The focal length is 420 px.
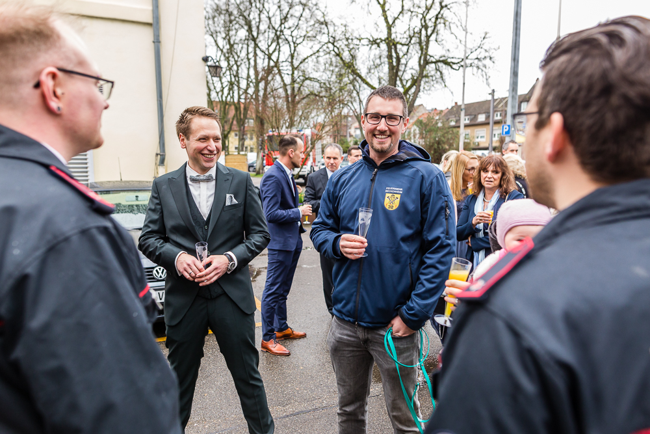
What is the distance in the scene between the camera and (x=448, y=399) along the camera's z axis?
76 cm

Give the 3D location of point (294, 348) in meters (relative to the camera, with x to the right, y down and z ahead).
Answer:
(-0.32, 1.38, 4.37)

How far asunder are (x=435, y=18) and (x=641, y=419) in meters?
20.4

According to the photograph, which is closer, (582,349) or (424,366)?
(582,349)

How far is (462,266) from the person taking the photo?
2.05 meters

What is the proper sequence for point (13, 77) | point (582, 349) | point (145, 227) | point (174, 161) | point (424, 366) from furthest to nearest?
point (174, 161)
point (424, 366)
point (145, 227)
point (13, 77)
point (582, 349)

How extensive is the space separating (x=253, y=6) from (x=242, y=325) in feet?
78.2

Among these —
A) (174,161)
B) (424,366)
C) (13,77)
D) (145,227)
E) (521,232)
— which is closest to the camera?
(13,77)

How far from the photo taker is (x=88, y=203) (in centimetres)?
100

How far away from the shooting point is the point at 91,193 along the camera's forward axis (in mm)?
1025

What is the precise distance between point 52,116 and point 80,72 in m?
0.14

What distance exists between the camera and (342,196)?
261 cm

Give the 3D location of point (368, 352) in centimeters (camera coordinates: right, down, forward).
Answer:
(26, 82, 251)

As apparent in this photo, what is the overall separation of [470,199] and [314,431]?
281 cm

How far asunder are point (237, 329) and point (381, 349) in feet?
3.06

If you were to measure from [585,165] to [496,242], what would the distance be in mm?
2493

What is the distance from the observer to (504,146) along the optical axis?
30.8 feet

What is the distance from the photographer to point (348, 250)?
2320 millimetres

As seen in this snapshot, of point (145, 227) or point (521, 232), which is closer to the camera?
point (521, 232)

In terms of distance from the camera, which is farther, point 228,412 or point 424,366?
point 424,366

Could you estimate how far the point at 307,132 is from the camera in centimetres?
2147

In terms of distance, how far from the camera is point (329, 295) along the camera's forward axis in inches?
187

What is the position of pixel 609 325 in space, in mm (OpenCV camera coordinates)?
(452, 173, 661)
